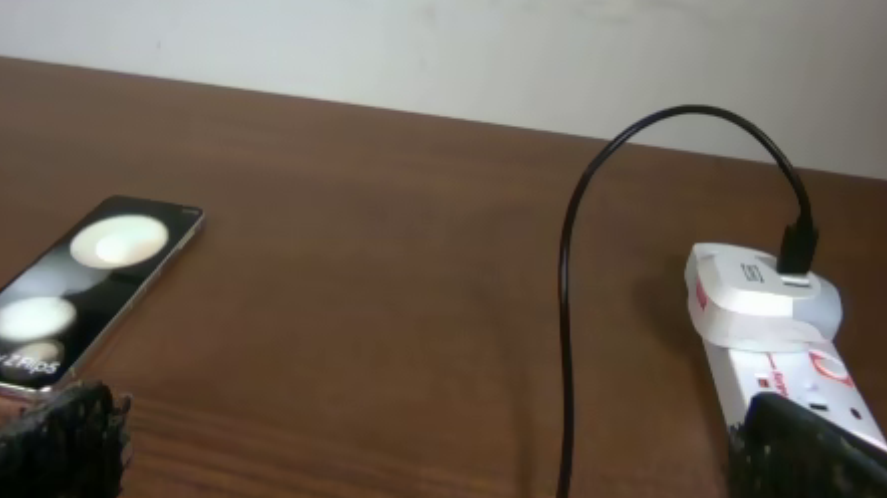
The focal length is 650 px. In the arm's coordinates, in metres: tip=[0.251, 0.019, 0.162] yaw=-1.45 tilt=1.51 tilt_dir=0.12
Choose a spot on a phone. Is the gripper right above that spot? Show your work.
Phone: pixel (19, 344)
Spot straight below the gripper: below the image
Gap right in the image: about -0.195 m
Gap up in the image: about 0.177 m
Image right, in the arm's axes = (cos(yaw), sin(yaw)) = (cos(-1.45), sin(-1.45)) = (0.121, -0.993)
Image up, in the arm's axes = (-sin(yaw), cos(yaw)) = (0.993, 0.121)
Move = gap right * image right + gap up * image up = -0.195 * (0.121, -0.993) + 0.177 * (0.993, 0.121) = (0.152, 0.215) m
Goal = tip + move = (0.251, 0.019) + (0.152, 0.215) = (0.403, 0.234) m
Length of the move = sqrt(0.152^2 + 0.215^2) = 0.263 m
Lined up (within 0.02 m)? 0.263 >= 0.02, so no
